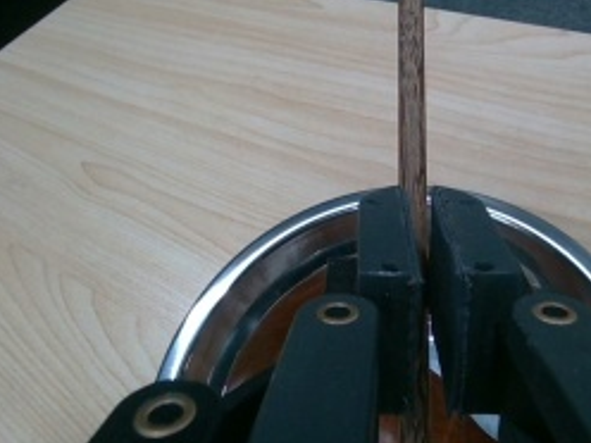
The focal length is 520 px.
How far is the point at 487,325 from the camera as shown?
0.246 feet

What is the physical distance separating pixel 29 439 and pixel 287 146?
0.534 feet

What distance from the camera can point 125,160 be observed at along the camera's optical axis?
11.60 inches

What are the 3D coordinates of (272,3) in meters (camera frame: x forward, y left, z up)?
(0.352, 0.015, 0.149)

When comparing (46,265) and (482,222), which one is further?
(46,265)

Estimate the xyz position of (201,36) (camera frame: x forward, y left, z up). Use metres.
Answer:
(0.350, 0.061, 0.123)

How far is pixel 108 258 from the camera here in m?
0.26

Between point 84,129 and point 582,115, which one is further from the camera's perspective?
point 84,129

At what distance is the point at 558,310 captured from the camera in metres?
0.07

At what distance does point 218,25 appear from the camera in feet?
1.16

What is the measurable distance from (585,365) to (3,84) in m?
0.41

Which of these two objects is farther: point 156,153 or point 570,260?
point 156,153

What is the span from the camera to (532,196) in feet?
0.69

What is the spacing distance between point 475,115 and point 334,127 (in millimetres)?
72

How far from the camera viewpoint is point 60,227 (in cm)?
27.8

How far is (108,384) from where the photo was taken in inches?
8.56

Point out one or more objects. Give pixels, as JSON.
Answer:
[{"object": "wooden stick", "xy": [413, 55]}]

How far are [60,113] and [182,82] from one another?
0.08 meters
